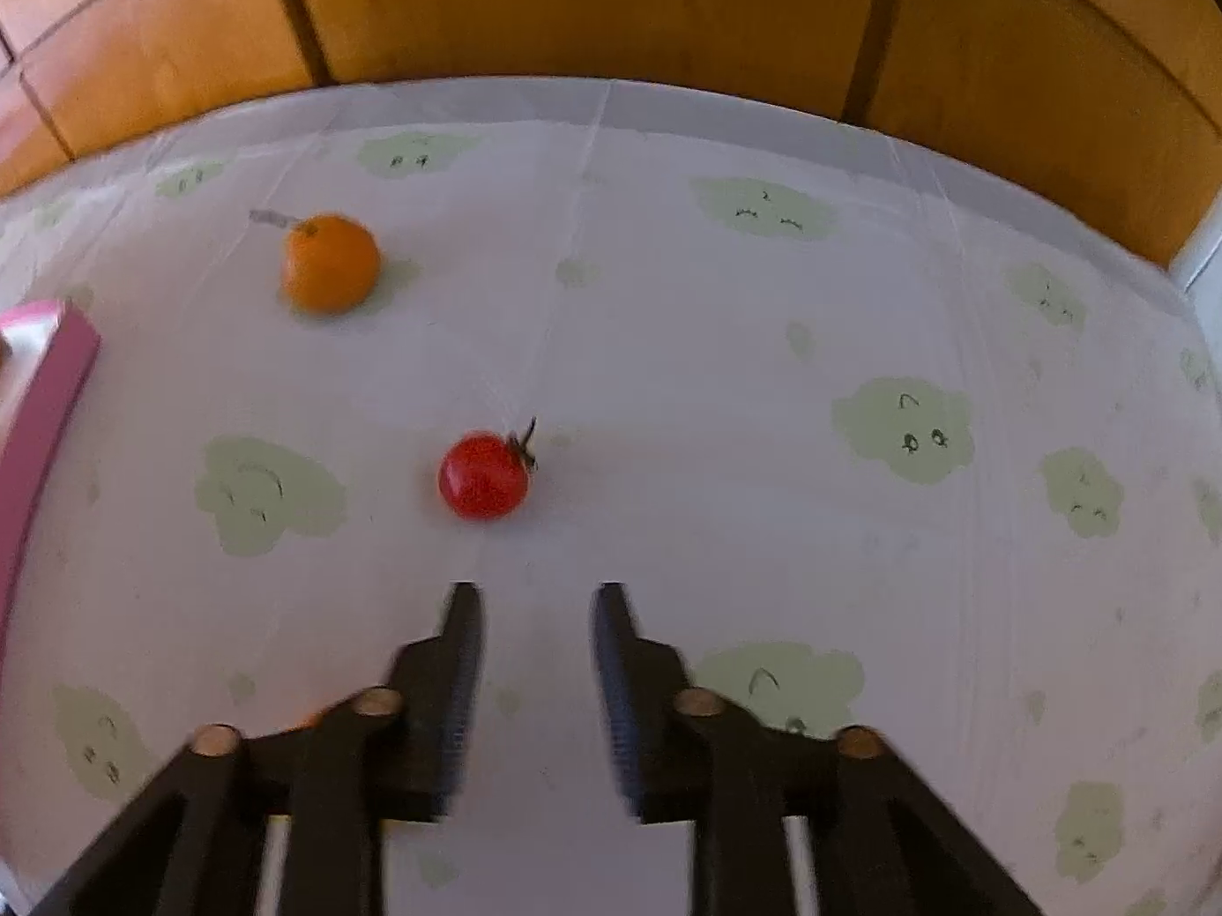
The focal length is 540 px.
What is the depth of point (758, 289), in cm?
19.7
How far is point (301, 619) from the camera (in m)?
0.155
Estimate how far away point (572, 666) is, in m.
0.145
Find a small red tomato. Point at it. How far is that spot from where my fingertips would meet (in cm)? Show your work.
Where the fingertips would meet: pixel (542, 603), depth: about 12.9 cm
Small red tomato: pixel (487, 469), depth: about 15.5 cm
Forward = object depth - fingertip depth = 15.5 - 12.9 = 2.6 cm
Right of the fingertips: about -1.6 cm
Down from the fingertips: about -3.2 cm
Distance = sqrt(forward^2 + right^2 + down^2) = sqrt(2.6^2 + (-1.6)^2 + (-3.2)^2) = 4.4 cm
